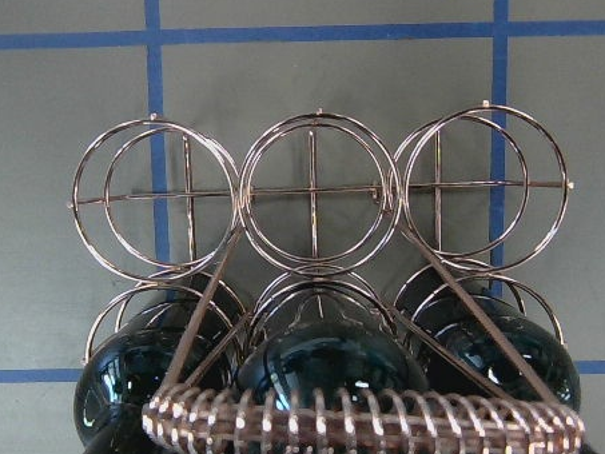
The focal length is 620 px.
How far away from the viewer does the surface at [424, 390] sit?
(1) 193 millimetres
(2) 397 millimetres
1

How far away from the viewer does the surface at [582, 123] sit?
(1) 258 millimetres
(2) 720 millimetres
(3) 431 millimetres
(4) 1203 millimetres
3

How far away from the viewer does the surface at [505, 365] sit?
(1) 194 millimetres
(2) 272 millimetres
2

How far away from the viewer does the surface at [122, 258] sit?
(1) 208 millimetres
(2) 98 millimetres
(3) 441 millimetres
3

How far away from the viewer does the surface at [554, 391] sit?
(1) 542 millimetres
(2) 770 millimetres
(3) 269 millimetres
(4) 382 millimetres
3

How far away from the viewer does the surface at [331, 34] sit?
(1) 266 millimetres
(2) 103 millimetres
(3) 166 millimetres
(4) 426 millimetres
4

